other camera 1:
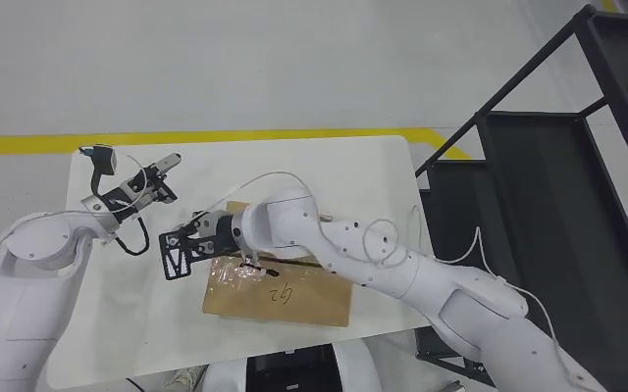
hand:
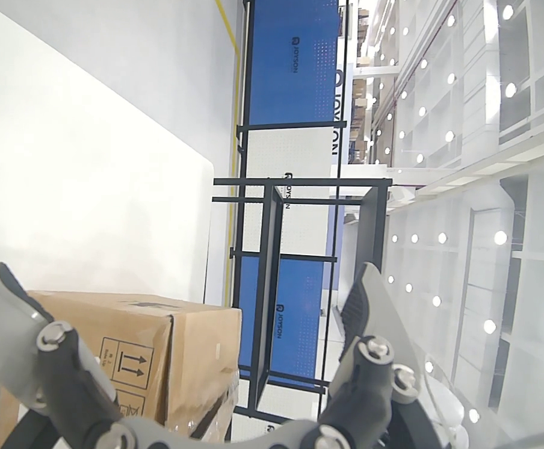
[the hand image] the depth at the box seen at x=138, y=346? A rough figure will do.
0.2 m
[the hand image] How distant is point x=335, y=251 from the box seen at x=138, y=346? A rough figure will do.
3.2 m
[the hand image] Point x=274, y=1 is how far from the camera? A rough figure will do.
3.3 m
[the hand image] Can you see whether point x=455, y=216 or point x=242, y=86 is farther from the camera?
Point x=455, y=216
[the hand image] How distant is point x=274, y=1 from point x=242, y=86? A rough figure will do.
0.9 m
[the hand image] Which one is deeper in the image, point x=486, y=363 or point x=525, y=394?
Point x=486, y=363
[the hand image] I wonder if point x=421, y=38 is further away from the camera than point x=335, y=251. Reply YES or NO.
YES
